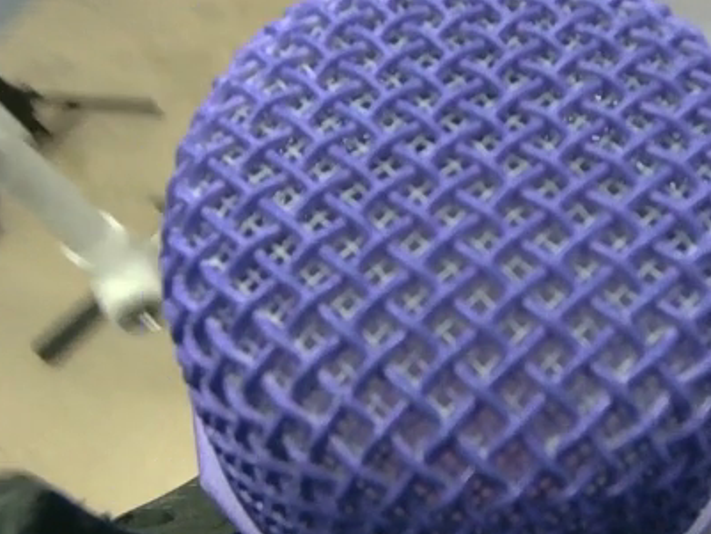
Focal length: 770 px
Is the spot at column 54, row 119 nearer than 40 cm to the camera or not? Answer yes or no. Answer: no
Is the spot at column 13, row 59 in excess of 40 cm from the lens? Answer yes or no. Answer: yes
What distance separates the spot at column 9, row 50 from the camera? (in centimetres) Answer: 87.4
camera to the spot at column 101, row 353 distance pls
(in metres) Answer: 0.642
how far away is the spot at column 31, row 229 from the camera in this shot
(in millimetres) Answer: 730
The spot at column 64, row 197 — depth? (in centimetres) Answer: 41.8
